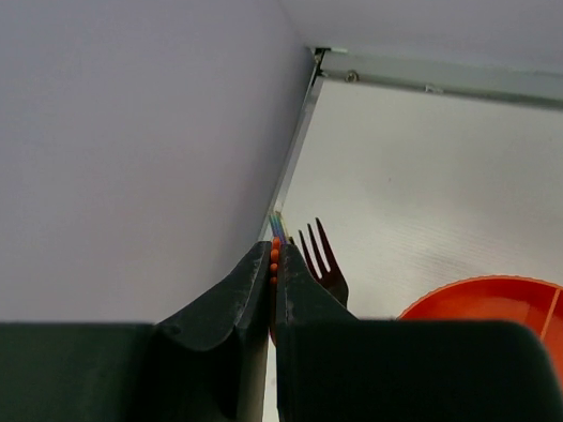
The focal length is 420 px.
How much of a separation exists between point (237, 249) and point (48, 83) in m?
0.230

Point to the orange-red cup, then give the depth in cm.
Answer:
[489,309], 23.4 cm

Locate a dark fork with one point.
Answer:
(320,256)

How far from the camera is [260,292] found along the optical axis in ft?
0.320

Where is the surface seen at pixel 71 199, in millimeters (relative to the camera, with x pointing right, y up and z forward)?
(-120, 6, 240)

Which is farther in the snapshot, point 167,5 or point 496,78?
point 496,78

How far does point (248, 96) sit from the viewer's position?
36.3cm

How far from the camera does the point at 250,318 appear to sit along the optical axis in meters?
0.082

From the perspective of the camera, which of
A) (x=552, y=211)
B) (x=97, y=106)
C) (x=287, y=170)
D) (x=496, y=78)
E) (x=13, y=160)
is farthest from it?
(x=287, y=170)

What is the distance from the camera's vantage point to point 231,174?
0.369 m

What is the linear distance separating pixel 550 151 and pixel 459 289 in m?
0.155

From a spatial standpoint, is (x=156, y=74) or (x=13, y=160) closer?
(x=13, y=160)

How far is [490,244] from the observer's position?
30.9 cm

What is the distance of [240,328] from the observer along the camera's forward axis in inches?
2.98

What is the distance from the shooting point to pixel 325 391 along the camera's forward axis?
1.20 inches

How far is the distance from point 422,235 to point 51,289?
26.1 centimetres

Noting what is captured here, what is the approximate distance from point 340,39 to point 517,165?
0.191 m

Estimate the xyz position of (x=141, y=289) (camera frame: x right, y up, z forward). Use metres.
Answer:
(-0.102, -0.057, 0.308)

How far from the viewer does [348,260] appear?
35.1 cm
